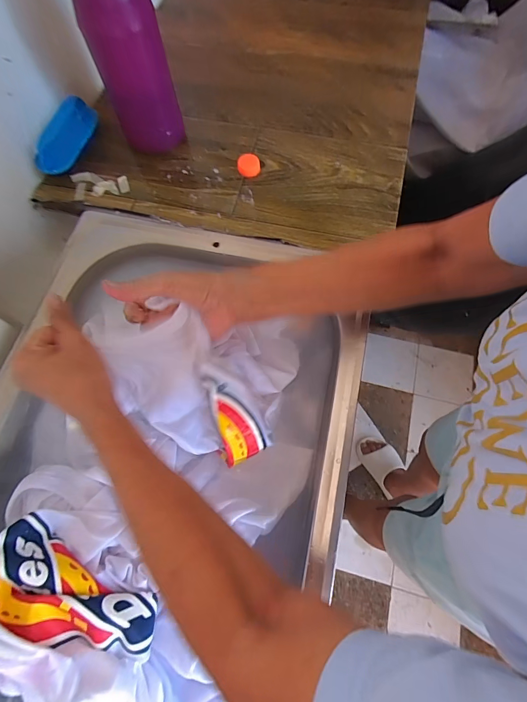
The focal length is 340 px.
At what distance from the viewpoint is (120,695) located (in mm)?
271

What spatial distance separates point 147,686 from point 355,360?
356 millimetres

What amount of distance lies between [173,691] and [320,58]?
2.845ft

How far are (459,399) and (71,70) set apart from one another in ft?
4.34

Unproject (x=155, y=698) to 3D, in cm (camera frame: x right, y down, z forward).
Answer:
(-9.0, 28.8, 28.4)

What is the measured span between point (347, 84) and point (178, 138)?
29.6 centimetres

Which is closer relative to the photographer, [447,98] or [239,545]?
[239,545]

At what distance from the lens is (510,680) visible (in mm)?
127

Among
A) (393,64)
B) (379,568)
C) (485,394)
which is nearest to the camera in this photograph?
(485,394)

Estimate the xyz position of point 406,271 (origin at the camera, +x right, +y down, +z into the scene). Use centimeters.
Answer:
(13.6, -7.6, 32.5)

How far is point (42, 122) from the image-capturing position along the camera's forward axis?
469 millimetres

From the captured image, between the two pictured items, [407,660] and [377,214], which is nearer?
[407,660]

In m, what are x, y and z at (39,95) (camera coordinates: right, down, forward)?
(-0.298, -0.340, 0.456)

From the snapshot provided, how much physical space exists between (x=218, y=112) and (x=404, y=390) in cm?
102.6

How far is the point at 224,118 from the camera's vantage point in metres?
0.53

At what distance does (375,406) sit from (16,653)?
1.11 m

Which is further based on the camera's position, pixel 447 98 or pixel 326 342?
pixel 447 98

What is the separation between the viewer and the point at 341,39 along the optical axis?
61.0 centimetres

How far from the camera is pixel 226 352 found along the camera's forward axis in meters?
0.41

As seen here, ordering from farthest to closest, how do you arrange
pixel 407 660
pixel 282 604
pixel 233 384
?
pixel 233 384
pixel 282 604
pixel 407 660

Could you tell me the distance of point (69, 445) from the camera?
0.39 metres

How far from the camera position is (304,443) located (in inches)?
15.80

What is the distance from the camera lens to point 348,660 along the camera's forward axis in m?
0.15
